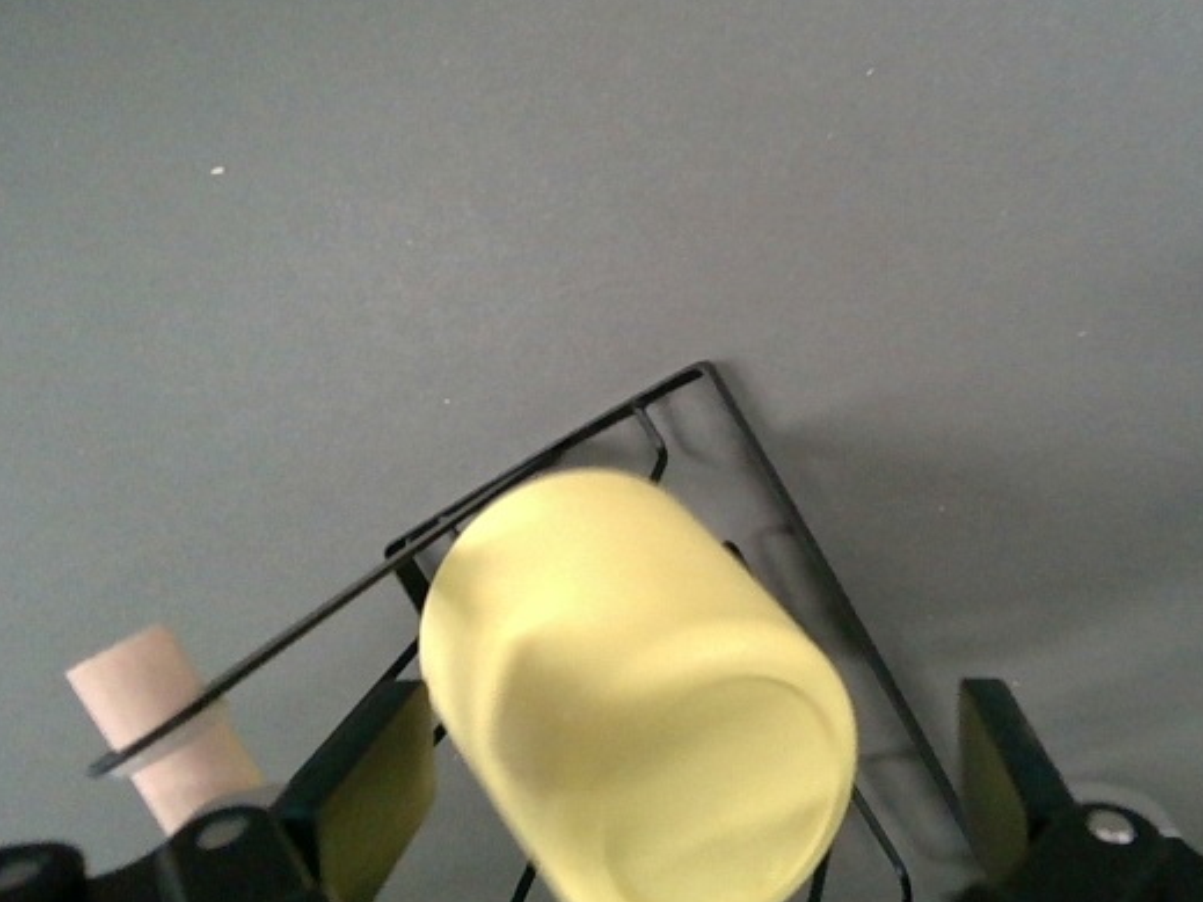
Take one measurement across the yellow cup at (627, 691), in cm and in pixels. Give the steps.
Physical size ≈ 9.6 cm
Endpoints: (490, 508), (782, 898)
Size in the image = sqrt((782 - 490)^2 + (898 - 508)^2) = 487 px
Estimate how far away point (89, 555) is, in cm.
33.2
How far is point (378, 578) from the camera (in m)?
0.309
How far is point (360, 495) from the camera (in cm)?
31.4
